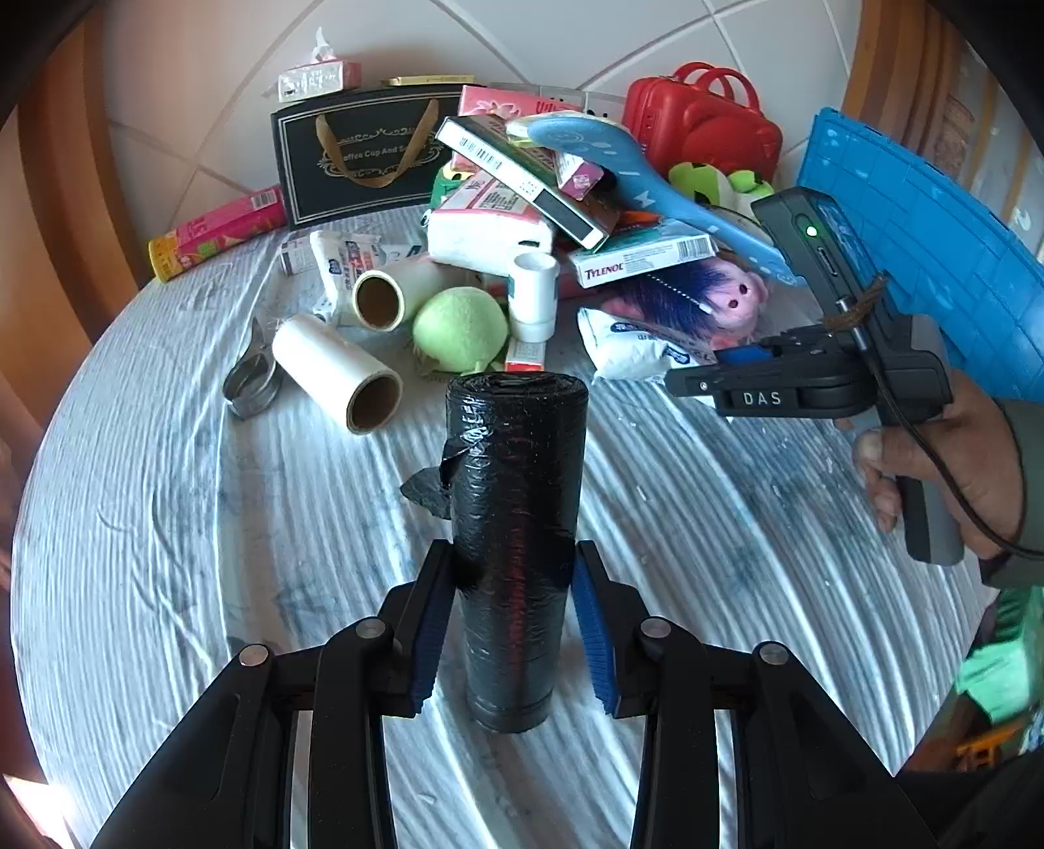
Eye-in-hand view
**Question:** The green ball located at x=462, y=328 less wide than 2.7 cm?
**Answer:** no

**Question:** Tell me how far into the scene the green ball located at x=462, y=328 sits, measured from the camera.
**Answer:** The green ball located at x=462, y=328 sits about 25.5 cm away.

